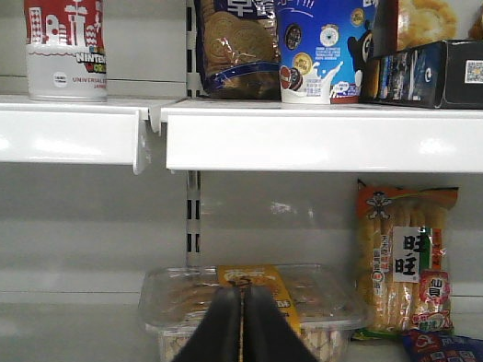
Are the gripper fingertips closer than 40 cm to the red label @ (55, 22)? Answer yes or no.
yes

